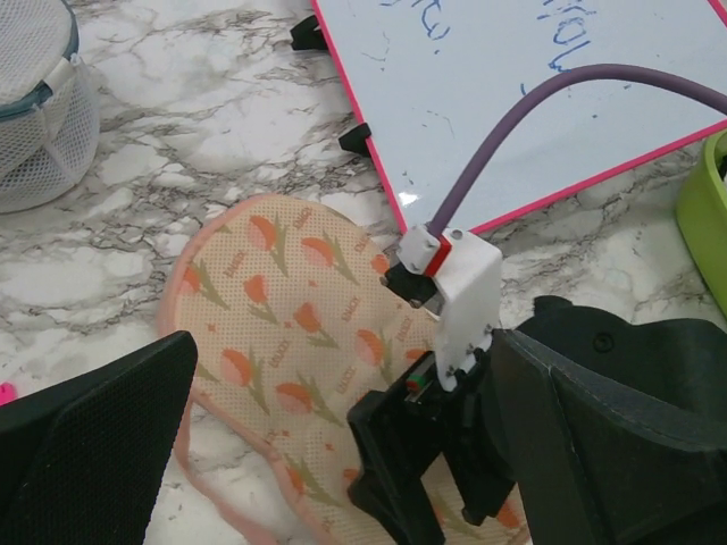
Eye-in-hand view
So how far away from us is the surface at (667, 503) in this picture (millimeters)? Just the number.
64

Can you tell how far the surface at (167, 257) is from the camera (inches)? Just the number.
16.3

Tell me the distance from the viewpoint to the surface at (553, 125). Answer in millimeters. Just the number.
402

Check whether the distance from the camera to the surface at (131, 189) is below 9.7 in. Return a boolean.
false

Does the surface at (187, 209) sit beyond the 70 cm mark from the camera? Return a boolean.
false

